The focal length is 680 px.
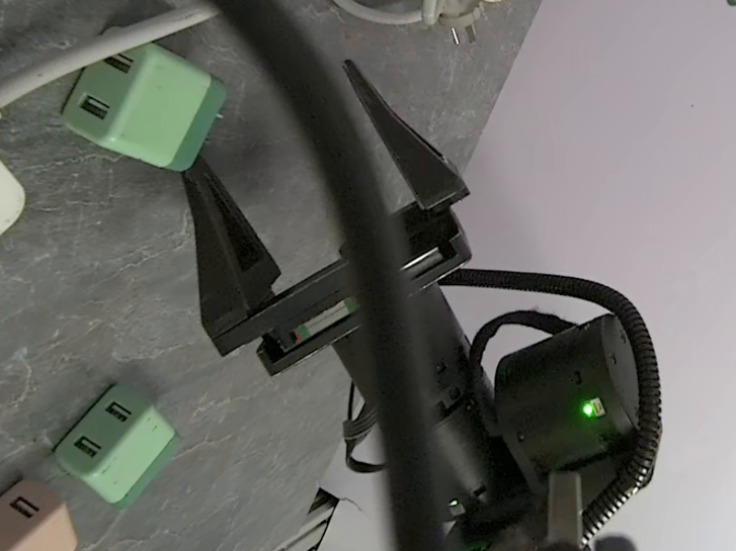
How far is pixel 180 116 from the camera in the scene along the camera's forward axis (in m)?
0.292

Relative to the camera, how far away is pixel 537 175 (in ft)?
2.402

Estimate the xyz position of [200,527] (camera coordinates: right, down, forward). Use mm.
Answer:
(-107, 161, 549)

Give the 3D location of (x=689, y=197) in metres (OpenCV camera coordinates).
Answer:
(0.344, -0.076, 0.671)

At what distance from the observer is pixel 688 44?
668 millimetres

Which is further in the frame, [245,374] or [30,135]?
[245,374]

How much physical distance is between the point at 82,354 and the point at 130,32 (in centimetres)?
15.3

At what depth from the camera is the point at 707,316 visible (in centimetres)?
66.6

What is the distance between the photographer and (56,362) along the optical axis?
1.138 feet

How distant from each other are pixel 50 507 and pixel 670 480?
56.3 centimetres

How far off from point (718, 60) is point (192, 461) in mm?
602

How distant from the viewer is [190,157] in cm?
30.5

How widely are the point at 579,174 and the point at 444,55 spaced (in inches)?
10.07

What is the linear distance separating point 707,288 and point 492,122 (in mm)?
293

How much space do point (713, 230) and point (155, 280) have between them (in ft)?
1.790

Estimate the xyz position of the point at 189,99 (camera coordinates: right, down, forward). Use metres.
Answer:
(-0.067, -0.067, 0.292)

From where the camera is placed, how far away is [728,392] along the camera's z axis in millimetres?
659

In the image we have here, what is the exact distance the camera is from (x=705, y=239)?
66.5cm

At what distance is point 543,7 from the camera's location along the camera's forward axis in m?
0.733
